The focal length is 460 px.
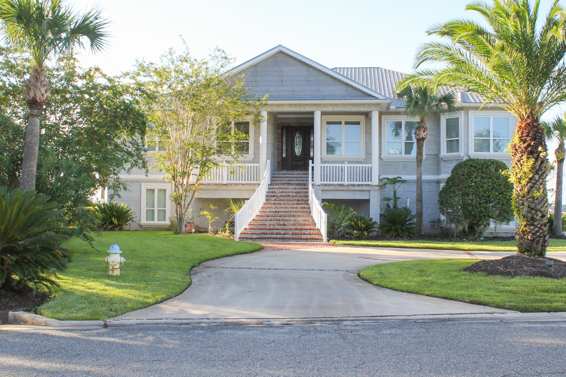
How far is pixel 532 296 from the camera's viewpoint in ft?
23.1

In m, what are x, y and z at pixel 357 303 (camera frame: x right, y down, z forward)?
(1.17, 1.80, 7.11)

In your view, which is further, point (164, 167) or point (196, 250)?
point (164, 167)

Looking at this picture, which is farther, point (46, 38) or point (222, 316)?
point (46, 38)

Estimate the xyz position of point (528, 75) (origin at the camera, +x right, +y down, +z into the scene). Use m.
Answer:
(4.97, -2.28, 9.19)

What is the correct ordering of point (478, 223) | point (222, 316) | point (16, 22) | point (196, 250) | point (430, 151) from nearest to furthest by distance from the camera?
point (222, 316) < point (16, 22) < point (196, 250) < point (478, 223) < point (430, 151)

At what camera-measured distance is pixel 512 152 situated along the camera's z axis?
31.4 feet

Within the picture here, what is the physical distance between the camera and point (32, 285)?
7.53 metres

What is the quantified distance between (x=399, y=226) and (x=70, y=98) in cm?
1247

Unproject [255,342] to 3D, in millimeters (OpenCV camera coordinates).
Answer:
(-318, 1771, 5266)

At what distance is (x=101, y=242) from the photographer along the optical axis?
14.0 m

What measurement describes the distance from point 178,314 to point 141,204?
1566 cm

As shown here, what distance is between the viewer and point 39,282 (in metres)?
7.06

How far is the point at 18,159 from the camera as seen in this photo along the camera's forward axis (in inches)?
434

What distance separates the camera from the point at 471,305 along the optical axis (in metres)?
6.84

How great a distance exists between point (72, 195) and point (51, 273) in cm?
355

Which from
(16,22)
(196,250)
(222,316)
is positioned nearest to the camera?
(222,316)

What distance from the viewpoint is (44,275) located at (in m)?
8.10

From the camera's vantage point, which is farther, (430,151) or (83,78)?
(430,151)

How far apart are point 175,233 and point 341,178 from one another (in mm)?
7222

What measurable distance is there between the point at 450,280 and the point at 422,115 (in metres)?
10.7

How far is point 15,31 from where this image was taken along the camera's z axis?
9.53m

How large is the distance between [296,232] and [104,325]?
36.4ft
